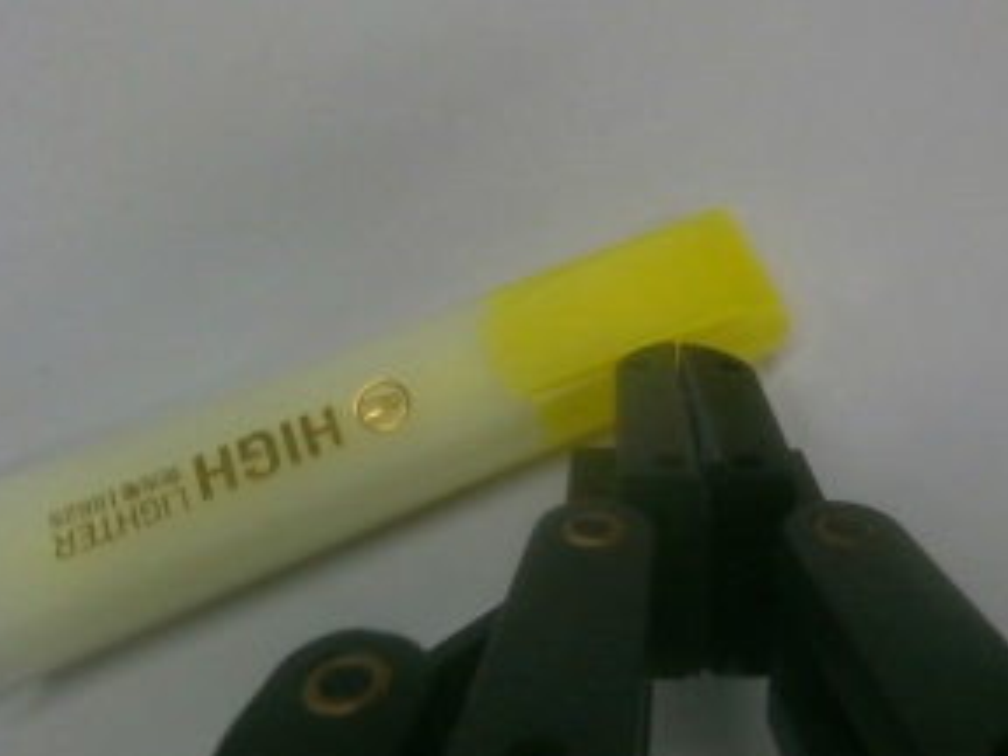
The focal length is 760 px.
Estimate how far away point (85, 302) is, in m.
0.12
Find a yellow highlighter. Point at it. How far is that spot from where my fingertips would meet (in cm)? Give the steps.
Where the fingertips would meet: pixel (672, 404), depth ≈ 11.2 cm
Yellow highlighter: pixel (334, 463), depth ≈ 9.9 cm
Ahead = object depth − fingertip depth = 9.9 − 11.2 = -1.3 cm
Right of the fingertips ≈ -4.5 cm
Down from the fingertips ≈ 0.7 cm
Straight-line distance = √(ahead² + right² + down²) = √((-1.3)² + (-4.5)² + 0.7²) = 4.7 cm
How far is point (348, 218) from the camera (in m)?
0.12
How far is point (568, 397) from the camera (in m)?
0.10
